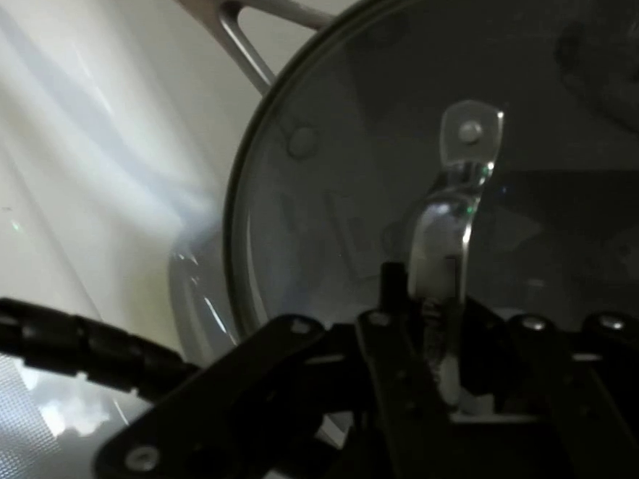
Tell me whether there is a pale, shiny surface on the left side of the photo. Yes, there is.
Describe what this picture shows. A black robotic gripper reaches over a round glass lid with a shiny arched handle, on a pot set against a glossy white surface.
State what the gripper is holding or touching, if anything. The gripper's jaws are at the shiny handle of the glass lid and appear to be gripping it.
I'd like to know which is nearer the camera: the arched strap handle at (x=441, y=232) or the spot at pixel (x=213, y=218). The arched strap handle at (x=441, y=232) is closest.
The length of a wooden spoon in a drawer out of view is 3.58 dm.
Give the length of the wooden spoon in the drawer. 3.58 dm
